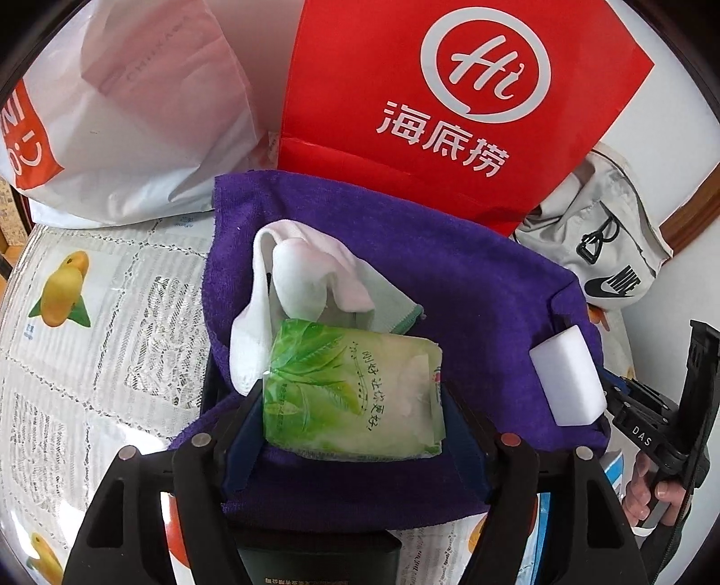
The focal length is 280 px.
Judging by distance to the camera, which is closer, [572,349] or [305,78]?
[305,78]

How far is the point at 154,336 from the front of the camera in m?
0.138

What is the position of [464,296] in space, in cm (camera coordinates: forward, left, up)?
(21.6, -9.0, 1.3)

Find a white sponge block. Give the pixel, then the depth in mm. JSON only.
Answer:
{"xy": [567, 383], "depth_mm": 169}

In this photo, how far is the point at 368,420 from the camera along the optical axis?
3.79 inches

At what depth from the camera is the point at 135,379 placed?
124mm

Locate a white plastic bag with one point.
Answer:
(135, 113)

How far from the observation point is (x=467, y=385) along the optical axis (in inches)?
7.22

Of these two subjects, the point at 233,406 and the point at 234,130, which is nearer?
the point at 233,406

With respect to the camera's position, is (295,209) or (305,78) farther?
(295,209)

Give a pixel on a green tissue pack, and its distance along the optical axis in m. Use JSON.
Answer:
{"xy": [356, 392], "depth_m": 0.100}

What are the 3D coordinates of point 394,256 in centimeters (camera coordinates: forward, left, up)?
(20.5, -2.9, 4.2)

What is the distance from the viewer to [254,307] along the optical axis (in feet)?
0.342

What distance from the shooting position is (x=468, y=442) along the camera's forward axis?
0.075 meters

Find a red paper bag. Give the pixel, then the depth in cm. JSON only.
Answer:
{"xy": [450, 99], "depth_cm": 12.7}

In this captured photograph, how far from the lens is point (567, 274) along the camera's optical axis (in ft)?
0.781

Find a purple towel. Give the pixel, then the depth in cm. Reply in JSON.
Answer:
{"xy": [450, 293], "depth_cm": 21.2}

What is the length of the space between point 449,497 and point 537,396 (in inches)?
5.25

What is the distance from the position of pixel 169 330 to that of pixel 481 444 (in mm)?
172

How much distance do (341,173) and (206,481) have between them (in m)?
0.206

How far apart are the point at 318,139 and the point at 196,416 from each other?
197 millimetres

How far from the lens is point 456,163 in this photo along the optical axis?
0.563ft
